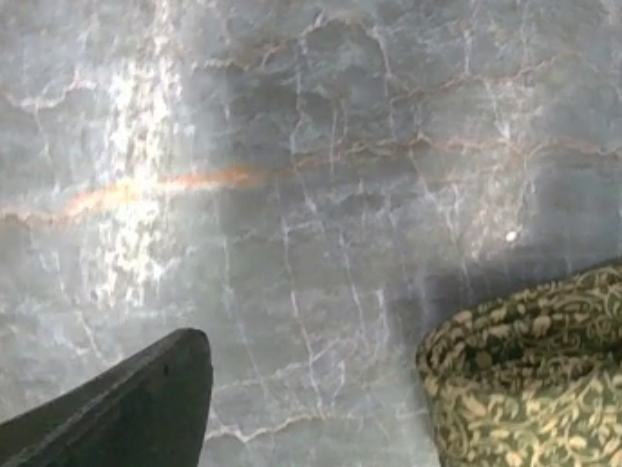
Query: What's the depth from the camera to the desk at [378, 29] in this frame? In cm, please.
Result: 22.2 cm
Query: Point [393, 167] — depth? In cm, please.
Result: 23.4 cm
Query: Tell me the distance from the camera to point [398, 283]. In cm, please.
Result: 24.5 cm
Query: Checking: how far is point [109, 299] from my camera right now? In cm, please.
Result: 24.5 cm
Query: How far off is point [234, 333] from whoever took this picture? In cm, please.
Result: 24.9 cm
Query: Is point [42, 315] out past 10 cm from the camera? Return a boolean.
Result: true
